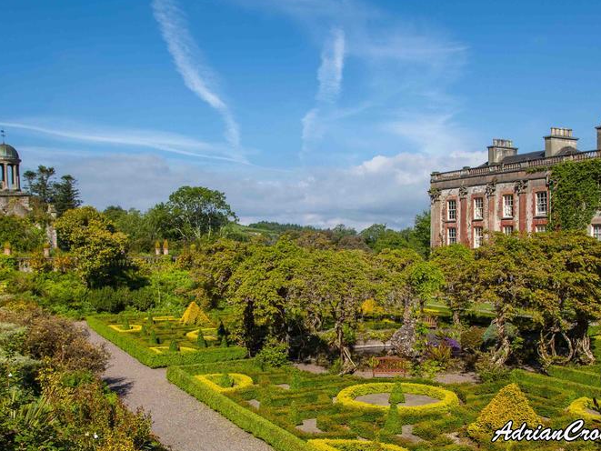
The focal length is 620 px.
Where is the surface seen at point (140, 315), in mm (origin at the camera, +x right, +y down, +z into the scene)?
(-9456, 5300, 36899)

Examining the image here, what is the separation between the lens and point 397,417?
603 inches

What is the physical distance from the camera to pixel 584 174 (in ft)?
125

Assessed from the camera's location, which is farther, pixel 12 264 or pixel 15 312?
pixel 12 264

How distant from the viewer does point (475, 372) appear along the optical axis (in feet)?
72.5

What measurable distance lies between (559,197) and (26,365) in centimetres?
3353

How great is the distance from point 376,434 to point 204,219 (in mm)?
58624

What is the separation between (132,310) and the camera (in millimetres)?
39080

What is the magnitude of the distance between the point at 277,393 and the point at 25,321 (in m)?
8.06

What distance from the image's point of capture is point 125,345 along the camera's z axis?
2784 centimetres

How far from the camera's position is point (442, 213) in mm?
49219

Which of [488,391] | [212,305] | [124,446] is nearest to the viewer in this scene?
[124,446]

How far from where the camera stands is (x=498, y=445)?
45.7 ft

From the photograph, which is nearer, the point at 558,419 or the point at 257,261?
the point at 558,419

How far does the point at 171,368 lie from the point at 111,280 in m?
21.1

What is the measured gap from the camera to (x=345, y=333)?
22.2 m

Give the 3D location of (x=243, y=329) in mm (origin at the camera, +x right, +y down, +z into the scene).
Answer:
(-2253, 4107, 24508)

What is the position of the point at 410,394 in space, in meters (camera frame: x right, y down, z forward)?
(3.46, 5.30, 19.39)

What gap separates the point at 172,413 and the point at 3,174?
43.0 m

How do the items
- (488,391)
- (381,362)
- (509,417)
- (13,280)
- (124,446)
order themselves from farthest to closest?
(13,280) → (381,362) → (488,391) → (509,417) → (124,446)

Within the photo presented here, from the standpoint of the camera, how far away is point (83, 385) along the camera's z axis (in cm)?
1596

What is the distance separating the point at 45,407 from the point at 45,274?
30.6m
